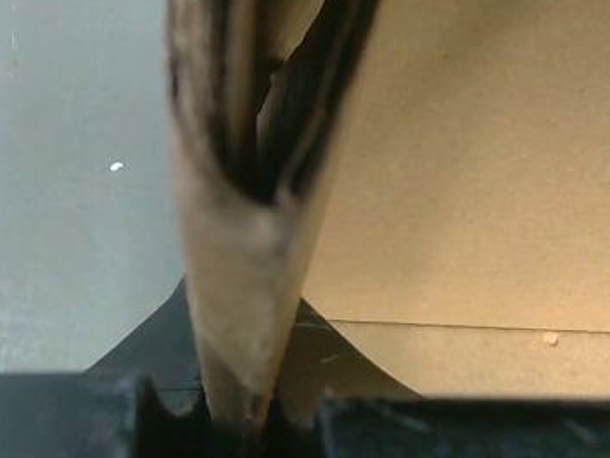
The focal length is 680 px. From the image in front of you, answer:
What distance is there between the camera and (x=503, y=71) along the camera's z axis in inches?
4.23

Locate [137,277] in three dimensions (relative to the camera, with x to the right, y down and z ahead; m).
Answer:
(-0.052, 0.015, 0.208)

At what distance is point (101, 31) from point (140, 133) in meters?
0.040

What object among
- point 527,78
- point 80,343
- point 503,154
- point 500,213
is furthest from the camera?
point 80,343

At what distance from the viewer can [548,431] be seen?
35mm

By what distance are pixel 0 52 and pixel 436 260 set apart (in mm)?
159

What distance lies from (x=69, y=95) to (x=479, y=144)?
0.477 ft

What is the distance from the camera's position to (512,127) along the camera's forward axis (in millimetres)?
122

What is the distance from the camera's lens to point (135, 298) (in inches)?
8.13

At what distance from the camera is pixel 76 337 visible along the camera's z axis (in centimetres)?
20.3

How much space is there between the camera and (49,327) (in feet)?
0.665

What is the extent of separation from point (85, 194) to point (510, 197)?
0.131 meters

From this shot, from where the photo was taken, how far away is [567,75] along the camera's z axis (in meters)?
0.109

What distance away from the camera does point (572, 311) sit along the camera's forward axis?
7.96 inches

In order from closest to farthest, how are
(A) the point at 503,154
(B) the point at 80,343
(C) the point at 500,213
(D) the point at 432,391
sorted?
(D) the point at 432,391 → (A) the point at 503,154 → (C) the point at 500,213 → (B) the point at 80,343

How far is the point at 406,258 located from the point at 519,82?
0.067m

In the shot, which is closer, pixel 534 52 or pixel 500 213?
pixel 534 52

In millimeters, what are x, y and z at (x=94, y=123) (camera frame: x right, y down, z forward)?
(-70, -35, 216)

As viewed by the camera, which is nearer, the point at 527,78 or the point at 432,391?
the point at 432,391

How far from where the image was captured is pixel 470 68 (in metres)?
0.105

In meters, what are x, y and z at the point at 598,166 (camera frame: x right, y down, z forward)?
(0.056, -0.012, 0.136)

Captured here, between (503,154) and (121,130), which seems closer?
(503,154)

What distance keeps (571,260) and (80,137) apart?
149 mm
